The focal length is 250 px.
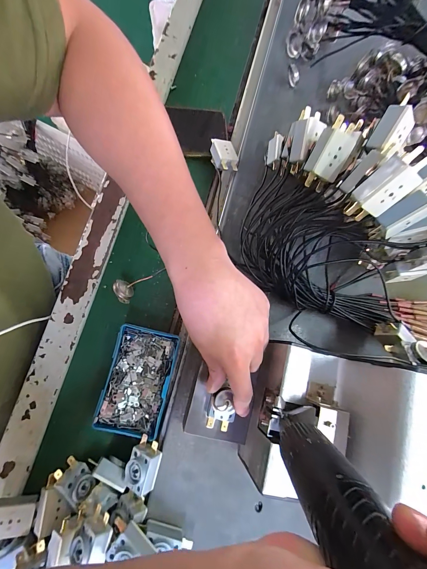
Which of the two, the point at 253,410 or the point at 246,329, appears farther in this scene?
the point at 253,410

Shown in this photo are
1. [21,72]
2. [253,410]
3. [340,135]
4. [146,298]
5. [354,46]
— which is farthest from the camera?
[354,46]

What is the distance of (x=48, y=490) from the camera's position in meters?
0.259

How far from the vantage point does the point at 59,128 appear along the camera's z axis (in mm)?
756

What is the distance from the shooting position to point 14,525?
0.810ft

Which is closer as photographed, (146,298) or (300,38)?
(146,298)

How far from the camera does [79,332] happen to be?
1.007 feet

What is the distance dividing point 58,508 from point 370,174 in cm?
42.5

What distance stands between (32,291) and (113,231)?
12.5 centimetres

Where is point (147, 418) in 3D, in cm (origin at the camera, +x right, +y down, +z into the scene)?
(-7.6, 15.3, 28.9)

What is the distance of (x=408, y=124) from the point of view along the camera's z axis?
22.6 centimetres

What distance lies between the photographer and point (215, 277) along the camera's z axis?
209 millimetres

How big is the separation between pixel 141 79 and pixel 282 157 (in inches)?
6.41

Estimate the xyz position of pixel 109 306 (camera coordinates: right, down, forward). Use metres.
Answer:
(-0.131, 0.028, 0.320)

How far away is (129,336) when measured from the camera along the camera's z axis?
0.307m

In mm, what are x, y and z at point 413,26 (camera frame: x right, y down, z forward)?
(275, -356, 349)

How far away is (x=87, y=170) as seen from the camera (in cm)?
91.0

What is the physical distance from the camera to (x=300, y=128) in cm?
25.6

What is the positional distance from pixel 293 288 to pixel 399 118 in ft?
0.588

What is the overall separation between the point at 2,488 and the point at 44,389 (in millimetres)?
101

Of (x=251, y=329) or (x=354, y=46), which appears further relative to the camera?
(x=354, y=46)

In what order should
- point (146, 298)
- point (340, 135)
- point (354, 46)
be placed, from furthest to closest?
1. point (354, 46)
2. point (146, 298)
3. point (340, 135)

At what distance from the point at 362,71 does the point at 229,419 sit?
0.494 meters
